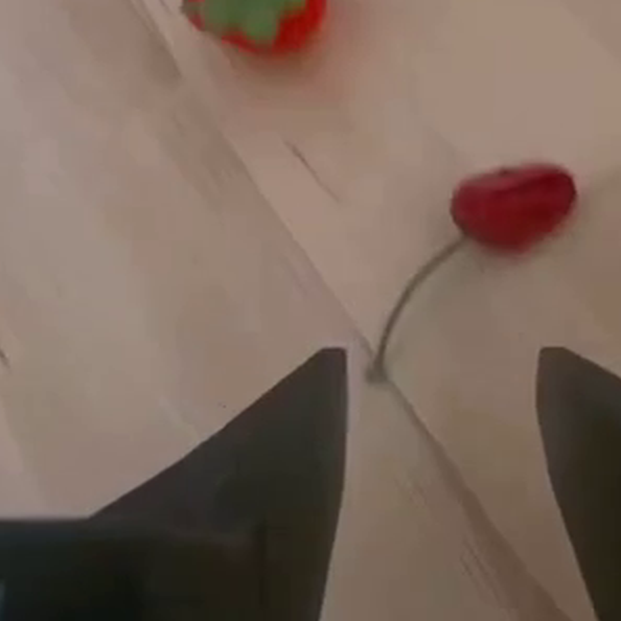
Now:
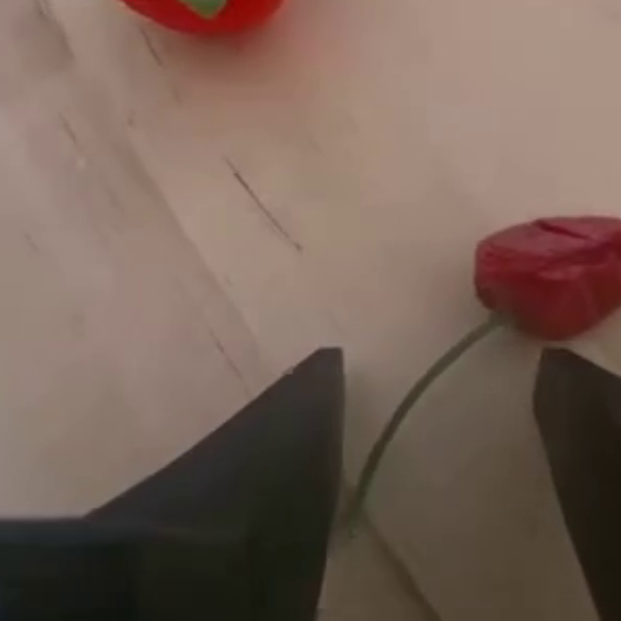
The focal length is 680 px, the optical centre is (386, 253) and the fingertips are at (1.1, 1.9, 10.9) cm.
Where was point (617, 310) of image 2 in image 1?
[554, 229]
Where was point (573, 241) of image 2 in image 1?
[515, 179]
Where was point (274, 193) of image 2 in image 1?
[322, 163]
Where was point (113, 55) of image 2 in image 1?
[208, 72]
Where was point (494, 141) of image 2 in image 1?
[474, 111]
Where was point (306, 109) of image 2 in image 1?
[344, 100]
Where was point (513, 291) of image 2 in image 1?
[475, 217]
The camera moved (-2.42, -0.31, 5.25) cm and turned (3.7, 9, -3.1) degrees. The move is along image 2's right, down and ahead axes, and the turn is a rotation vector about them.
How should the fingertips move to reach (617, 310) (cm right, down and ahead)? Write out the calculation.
Match in image 1: (554, 229)
Lens distortion: small
Corrected for the turn = (554, 229) rotated by (-3.7, -9, 3.1) degrees = (444, 279)
Disparity in x = 444 − 617 = -173 px
Pixels from centre = 444 − 386 = 58 px
Depth = (focal length × move right − pixels from centre × move ahead) ÷ disparity = (680 × (-2.42) − 58 × 5.25) ÷ (-173) = (-1645.6 − 304.5) ÷ (-173) = -1950.1 ÷ (-173) = 11.3 cm
Right of the camera = (x − centre x) × depth ÷ focal length = (617 − 386) × 11.3 ÷ 680 = 3.8 cm
Down from the camera = (y − centre y) × depth ÷ focal length = (310 − 253) × 11.3 ÷ 680 = 0.9 cm
Offset = (right, down, depth) − fingertips = (3.8, 0.9, 11.3) − (1.1, 1.9, 10.9) = (2.7, -1.0, 0.4) cm
Is that point where the fingertips would close? maybe
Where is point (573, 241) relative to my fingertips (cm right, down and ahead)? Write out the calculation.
Match in image 1: (515, 179)
Lens distortion: small
Corrected for the turn = (515, 179) rotated by (-3.7, -9, 3.1) degrees = (409, 228)
Disparity in x = 409 − 573 = -164 px
Pixels from centre = 409 − 386 = 23 px
Depth = (focal length × move right − pixels from centre × move ahead) ÷ disparity = (680 × (-2.42) − 23 × 5.25) ÷ (-164) = (-1645.6 − 120.75) ÷ (-164) = -1766.35 ÷ (-164) = 10.8 cm
Right of the camera = (x − centre x) × depth ÷ focal length = (573 − 386) × 10.8 ÷ 680 = 3.0 cm
Down from the camera = (y − centre y) × depth ÷ focal length = (241 − 253) × 10.8 ÷ 680 = -0.2 cm
Offset = (right, down, depth) − fingertips = (3.0, -0.2, 10.8) − (1.1, 1.9, 10.9) = (1.9, -2.1, -0.1) cm
Is that point where the fingertips would close? no
